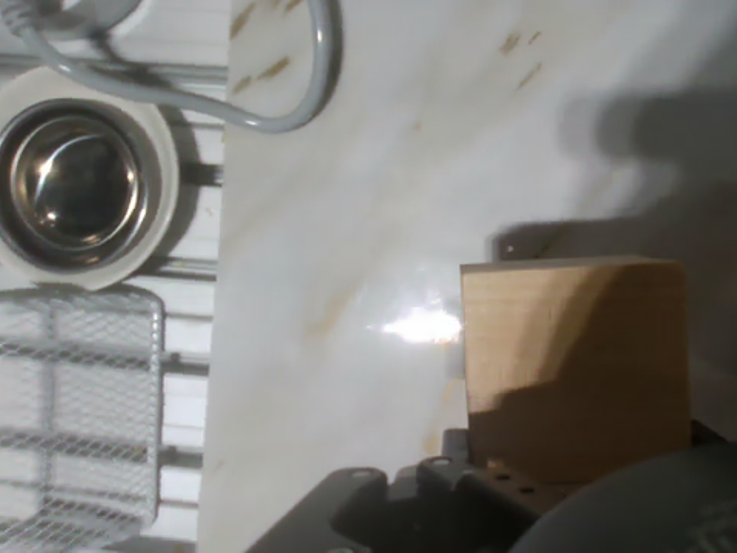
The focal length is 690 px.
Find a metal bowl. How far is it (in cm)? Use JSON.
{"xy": [74, 168], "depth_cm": 32.1}
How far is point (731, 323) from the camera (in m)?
0.307
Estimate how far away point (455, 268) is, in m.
0.318
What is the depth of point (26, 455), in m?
0.342
